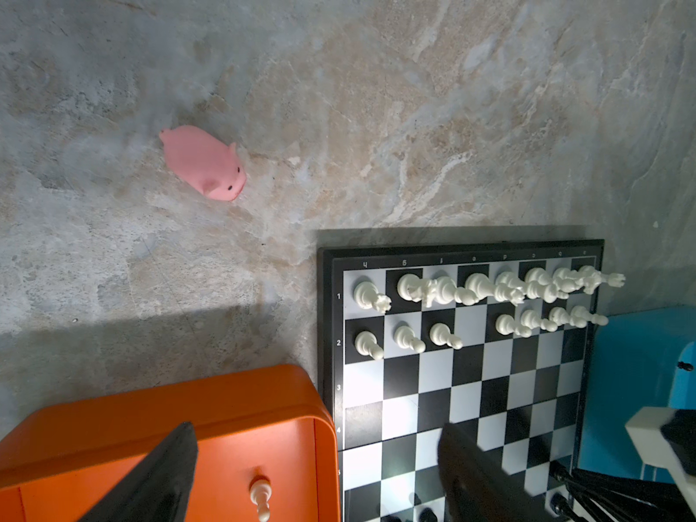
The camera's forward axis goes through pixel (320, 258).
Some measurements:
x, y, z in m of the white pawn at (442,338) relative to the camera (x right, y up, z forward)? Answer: (0.095, -0.049, 0.223)
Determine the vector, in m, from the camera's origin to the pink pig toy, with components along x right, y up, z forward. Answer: (-0.063, 0.056, 0.162)
